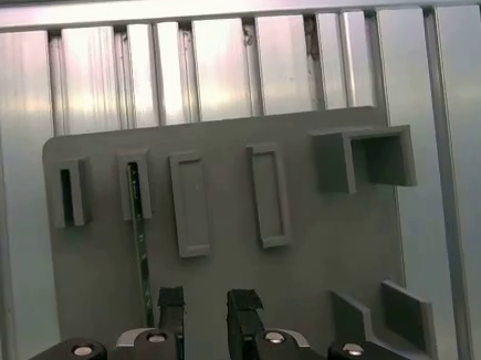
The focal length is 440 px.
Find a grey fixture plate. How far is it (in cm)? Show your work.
Pixel: (316, 244)
Edges: (54, 272), (400, 239)
Size in the image = √((400 - 54)² + (272 - 239)²) = 348 px
Physical size ≈ 20.7 cm
Depth = focal length × physical size / size in the image = 440 × 20.7 / 348 = 26.2 cm
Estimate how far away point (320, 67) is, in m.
0.280
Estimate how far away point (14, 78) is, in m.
0.262
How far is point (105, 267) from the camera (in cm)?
25.2
